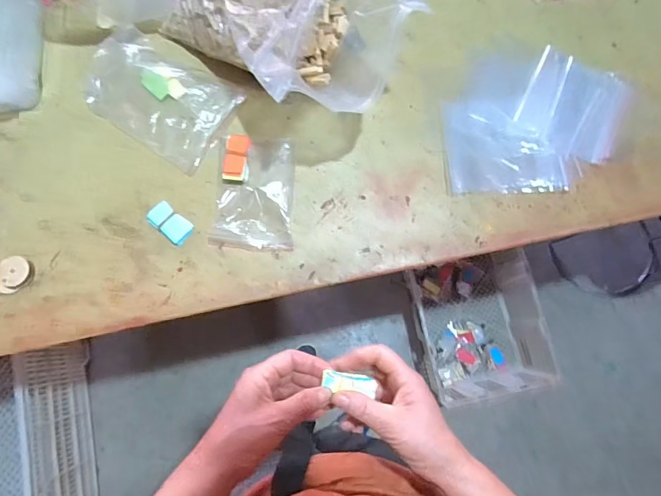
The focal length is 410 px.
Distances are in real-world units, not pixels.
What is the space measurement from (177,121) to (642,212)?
0.727 m

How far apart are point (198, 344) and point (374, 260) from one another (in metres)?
0.892

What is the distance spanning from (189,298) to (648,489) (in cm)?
155.2

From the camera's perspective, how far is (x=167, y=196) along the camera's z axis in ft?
2.051

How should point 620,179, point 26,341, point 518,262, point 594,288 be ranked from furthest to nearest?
1. point 594,288
2. point 518,262
3. point 620,179
4. point 26,341

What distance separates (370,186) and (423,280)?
2.514ft

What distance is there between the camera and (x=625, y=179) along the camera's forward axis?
657 mm

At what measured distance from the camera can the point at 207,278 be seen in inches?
23.56

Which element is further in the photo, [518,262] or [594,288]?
[594,288]

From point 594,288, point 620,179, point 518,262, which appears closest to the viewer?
point 620,179

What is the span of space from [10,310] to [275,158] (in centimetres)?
43.2

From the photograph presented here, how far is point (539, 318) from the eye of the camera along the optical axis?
47.20 inches

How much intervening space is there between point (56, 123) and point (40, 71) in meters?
0.096

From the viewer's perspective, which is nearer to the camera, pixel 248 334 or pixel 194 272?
pixel 194 272

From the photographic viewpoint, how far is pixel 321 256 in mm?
608

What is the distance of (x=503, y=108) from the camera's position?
666 millimetres

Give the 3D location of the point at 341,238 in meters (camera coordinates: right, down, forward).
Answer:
(0.017, -0.015, 0.614)

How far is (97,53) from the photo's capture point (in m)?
0.638

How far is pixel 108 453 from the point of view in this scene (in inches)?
48.14

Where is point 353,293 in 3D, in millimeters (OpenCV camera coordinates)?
(72, 146, 1311)

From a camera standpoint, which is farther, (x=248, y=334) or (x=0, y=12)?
(x=248, y=334)

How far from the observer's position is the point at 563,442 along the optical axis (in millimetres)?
1271

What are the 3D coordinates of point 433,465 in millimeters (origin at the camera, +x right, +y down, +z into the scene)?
(85, 179, 339)
